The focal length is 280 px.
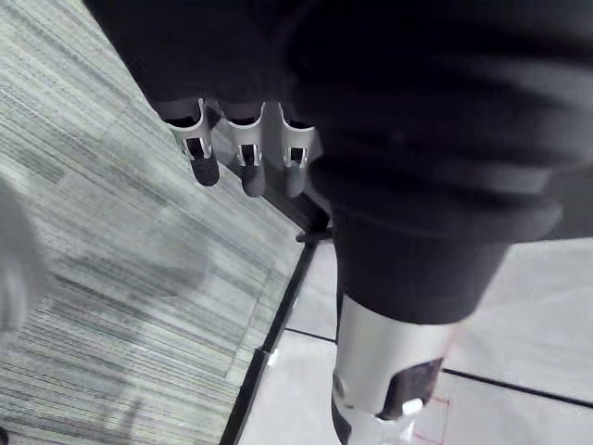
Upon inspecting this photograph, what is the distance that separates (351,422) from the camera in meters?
0.100

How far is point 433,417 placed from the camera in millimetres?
396

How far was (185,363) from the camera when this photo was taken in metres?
0.601

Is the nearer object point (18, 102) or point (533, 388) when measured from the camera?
point (533, 388)

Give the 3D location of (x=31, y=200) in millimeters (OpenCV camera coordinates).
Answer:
(-463, -53, 469)

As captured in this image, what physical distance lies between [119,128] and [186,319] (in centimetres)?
41.7

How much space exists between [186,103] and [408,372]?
0.122m

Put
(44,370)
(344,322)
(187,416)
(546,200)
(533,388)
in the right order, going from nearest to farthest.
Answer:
(546,200)
(344,322)
(533,388)
(44,370)
(187,416)

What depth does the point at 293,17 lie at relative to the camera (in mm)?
51

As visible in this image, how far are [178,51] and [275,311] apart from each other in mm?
740

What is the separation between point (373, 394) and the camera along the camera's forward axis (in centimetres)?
9.1

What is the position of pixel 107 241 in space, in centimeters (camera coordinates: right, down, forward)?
(-37.5, 1.8, 53.2)

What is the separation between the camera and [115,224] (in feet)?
1.779

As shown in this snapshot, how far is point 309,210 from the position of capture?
86.6 centimetres

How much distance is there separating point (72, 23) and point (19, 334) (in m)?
0.571

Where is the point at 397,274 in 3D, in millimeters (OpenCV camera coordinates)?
(20, 9, 61)

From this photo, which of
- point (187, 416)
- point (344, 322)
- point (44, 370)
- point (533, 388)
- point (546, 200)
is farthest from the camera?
point (187, 416)

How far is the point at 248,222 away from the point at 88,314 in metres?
0.375

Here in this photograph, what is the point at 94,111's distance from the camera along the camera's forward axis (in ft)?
1.759

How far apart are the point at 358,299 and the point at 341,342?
0.070 feet

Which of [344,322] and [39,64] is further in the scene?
[39,64]

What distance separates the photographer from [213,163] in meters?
0.169
